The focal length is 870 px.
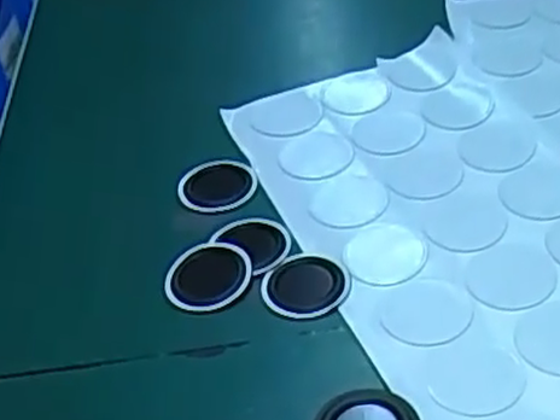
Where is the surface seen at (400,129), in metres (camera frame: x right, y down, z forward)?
(0.061, -0.041, 0.444)

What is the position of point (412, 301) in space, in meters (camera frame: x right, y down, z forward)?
(0.056, 0.039, 0.363)

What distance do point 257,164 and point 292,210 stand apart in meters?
0.043

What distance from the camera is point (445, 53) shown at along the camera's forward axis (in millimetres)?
481

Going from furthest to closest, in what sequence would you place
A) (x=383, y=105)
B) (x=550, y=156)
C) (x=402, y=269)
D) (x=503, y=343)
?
(x=383, y=105), (x=550, y=156), (x=402, y=269), (x=503, y=343)

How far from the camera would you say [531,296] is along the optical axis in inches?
13.84

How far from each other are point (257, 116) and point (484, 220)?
0.479 ft

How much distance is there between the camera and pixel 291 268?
1.262 ft

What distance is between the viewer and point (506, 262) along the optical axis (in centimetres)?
36.9

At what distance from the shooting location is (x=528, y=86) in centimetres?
46.1

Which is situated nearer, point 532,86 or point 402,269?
point 402,269

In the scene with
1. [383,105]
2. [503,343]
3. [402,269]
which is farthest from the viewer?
[383,105]

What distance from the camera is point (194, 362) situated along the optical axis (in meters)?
0.360

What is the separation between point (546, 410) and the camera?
1.013ft

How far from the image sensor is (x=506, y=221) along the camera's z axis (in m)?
0.386

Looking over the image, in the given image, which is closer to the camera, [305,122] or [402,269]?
[402,269]

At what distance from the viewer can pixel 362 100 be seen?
1.527 ft

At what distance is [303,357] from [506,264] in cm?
9.7

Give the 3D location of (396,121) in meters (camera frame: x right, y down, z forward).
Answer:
(0.060, -0.045, 0.449)

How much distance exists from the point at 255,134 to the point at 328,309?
0.447 feet

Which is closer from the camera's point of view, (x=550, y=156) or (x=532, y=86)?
(x=550, y=156)

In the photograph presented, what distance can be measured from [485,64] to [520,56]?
22 millimetres

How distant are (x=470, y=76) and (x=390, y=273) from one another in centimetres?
14.3
